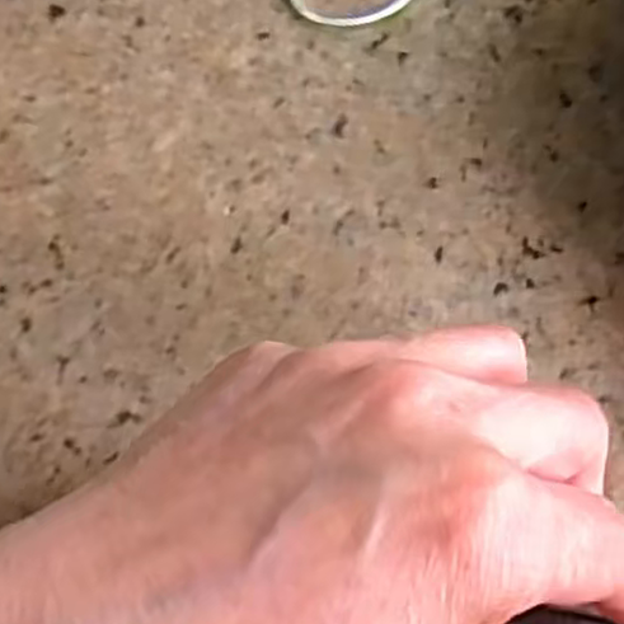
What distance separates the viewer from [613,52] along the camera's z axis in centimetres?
21.3

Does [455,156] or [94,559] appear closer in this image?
[94,559]

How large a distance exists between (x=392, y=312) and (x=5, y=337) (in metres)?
0.088

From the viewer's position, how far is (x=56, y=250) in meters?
0.213

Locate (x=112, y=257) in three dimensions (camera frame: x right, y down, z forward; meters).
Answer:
(-0.046, -0.013, 0.212)

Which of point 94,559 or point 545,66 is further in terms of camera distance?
point 545,66

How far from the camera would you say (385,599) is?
0.118 metres

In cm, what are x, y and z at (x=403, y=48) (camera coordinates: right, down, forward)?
(2.2, -6.3, 21.8)

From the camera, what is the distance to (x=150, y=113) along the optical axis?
8.58 inches

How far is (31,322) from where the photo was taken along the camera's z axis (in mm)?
210

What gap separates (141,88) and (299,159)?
0.137 feet

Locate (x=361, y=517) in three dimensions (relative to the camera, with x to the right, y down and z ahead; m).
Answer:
(0.007, 0.028, 0.121)

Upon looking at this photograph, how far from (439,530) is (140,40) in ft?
0.496

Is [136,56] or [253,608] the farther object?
[136,56]

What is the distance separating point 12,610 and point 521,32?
169mm

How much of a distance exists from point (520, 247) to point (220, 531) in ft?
0.369

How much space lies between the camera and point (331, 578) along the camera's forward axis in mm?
118

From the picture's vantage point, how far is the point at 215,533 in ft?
0.405

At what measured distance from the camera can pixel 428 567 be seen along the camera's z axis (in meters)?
0.119

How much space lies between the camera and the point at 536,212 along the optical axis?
0.682 feet

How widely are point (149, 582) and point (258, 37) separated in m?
0.143
